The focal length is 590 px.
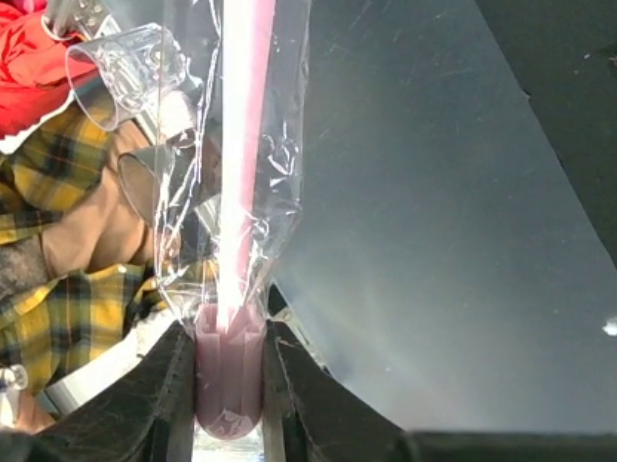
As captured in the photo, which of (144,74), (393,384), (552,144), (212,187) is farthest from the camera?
(393,384)

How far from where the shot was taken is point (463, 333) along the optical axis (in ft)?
1.637

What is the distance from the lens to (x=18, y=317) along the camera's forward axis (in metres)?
0.880

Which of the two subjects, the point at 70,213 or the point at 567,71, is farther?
the point at 70,213

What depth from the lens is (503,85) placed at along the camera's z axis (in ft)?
1.189

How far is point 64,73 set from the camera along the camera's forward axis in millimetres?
725

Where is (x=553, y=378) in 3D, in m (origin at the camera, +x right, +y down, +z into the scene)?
(0.182, 0.111, 0.453)

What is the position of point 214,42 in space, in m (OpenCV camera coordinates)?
(-0.018, -0.037, 0.113)

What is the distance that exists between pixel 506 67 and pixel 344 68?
124 millimetres

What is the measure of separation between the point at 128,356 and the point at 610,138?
2.740 feet

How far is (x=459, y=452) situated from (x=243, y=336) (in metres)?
0.095

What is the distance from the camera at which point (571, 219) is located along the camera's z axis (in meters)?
0.377

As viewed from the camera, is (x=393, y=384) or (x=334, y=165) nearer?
(x=334, y=165)

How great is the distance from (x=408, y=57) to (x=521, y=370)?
25.7 centimetres

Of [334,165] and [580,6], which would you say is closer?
[580,6]

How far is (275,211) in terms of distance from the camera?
0.120m

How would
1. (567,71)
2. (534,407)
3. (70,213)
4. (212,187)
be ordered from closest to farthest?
(212,187)
(567,71)
(534,407)
(70,213)

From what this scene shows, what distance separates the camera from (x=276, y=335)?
0.125 metres

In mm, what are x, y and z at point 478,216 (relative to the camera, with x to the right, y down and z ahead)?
(118, -9, 426)

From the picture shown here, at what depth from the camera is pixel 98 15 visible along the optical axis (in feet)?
2.077

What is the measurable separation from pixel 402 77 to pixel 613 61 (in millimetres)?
131

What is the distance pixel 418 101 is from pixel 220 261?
0.317m

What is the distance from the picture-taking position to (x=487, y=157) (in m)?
0.396
